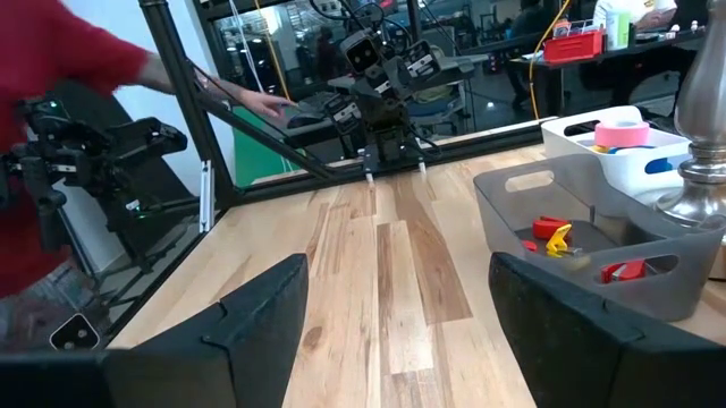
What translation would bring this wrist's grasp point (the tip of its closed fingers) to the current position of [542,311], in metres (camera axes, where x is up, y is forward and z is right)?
(-0.005, -0.030, 0.027)

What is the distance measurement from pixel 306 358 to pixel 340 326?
0.046 meters

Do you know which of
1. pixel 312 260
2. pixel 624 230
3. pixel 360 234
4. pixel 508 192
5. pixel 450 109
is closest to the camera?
pixel 624 230

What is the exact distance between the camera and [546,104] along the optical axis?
2649mm

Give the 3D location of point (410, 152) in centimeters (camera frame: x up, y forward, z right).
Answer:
(10.5, 74.0, 8.0)

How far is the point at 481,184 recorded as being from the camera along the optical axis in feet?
1.398

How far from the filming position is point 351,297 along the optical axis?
403 millimetres

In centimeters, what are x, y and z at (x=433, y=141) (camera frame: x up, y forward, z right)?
(14.7, 84.7, 14.6)

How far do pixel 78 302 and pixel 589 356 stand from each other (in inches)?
20.08

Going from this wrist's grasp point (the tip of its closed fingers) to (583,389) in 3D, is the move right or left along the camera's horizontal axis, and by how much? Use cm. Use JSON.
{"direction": "right", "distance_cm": 2.9}

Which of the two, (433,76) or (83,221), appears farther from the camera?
(83,221)

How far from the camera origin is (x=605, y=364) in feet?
0.203

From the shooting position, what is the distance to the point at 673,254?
0.816 ft

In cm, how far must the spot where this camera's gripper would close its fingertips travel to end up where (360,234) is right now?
42.9

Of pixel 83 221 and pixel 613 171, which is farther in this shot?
pixel 83 221

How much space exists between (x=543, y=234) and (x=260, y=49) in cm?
283.2

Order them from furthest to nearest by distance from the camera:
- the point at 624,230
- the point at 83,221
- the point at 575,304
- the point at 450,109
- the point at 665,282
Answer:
the point at 450,109 → the point at 83,221 → the point at 624,230 → the point at 665,282 → the point at 575,304

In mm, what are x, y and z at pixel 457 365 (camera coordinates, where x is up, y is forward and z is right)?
(-128, 291, 69)

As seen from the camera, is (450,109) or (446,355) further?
(450,109)

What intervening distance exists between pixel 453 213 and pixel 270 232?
298mm

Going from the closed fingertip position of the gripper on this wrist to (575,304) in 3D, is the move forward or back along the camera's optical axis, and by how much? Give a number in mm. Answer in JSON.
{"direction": "back", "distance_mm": 37}

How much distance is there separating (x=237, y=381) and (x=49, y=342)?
45.3cm

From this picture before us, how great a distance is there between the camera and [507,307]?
0.310 feet

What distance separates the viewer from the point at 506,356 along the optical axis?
289 mm

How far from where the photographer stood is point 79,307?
1.339ft

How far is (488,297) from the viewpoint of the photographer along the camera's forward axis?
0.355 meters

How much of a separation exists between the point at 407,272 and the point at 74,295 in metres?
0.378
